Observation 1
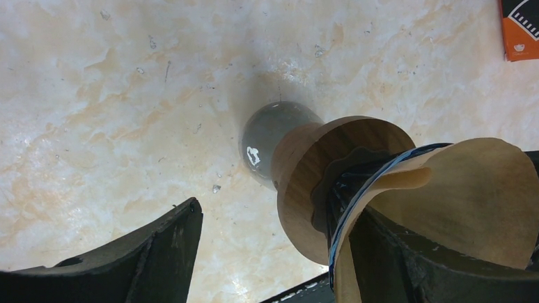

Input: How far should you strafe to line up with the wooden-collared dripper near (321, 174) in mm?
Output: 27 mm right
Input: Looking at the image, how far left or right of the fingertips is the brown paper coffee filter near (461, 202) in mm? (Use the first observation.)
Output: 96 mm right
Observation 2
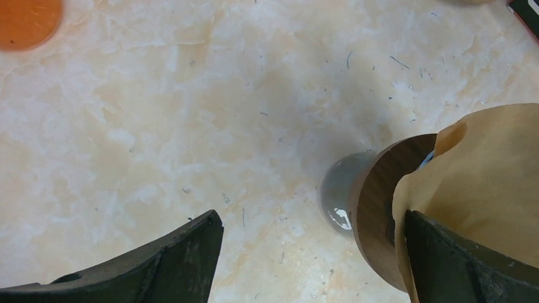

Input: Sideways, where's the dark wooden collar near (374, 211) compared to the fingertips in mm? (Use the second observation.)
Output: 36 mm right
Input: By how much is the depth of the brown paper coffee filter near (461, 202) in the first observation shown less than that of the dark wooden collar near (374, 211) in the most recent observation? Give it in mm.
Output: 34 mm
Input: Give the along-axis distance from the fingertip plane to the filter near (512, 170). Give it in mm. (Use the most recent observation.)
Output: 8 mm
